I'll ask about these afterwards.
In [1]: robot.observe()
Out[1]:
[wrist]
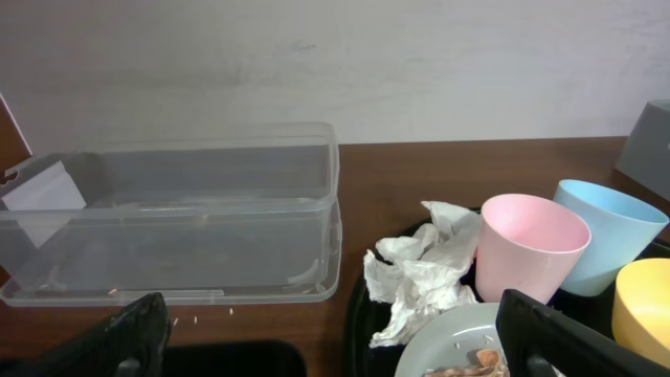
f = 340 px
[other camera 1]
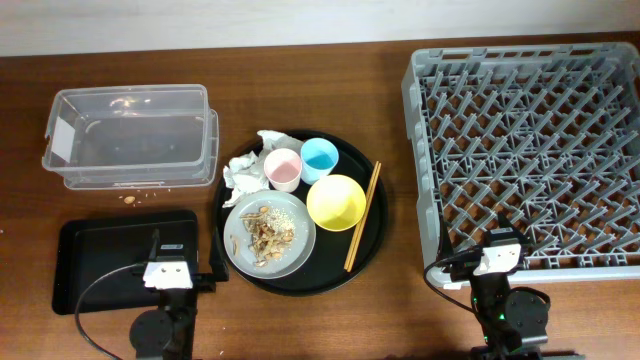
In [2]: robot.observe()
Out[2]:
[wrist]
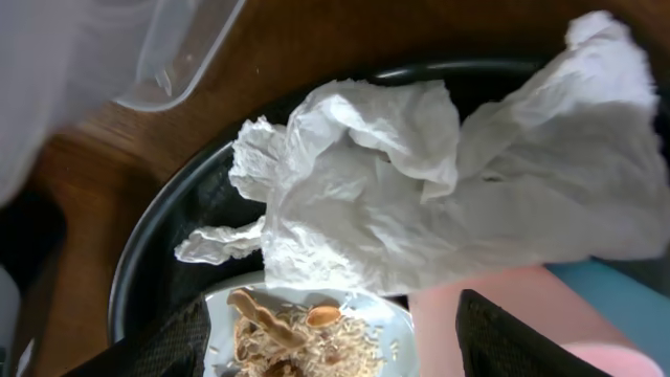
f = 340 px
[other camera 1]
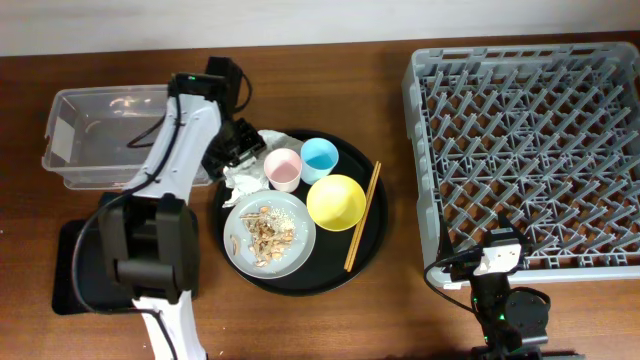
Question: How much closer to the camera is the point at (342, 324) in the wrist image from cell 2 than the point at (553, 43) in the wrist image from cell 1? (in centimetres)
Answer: 35.3cm

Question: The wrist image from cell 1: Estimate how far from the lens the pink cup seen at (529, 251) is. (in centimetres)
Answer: 24.0cm

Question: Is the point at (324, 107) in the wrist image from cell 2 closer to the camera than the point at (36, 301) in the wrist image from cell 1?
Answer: yes

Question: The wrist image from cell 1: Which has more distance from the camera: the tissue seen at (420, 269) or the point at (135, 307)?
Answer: the tissue seen at (420, 269)

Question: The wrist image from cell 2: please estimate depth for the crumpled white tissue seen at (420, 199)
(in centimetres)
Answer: 12.9cm

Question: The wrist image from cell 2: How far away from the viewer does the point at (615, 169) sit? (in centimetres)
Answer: 13.5cm

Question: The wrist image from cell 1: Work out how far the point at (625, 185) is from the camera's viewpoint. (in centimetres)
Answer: 47.9cm

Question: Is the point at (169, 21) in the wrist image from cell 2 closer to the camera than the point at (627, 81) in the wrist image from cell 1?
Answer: yes

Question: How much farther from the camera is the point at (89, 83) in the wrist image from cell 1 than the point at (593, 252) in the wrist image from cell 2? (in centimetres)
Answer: 41.7cm

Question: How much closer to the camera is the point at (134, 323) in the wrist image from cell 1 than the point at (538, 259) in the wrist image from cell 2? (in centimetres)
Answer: 5.4cm

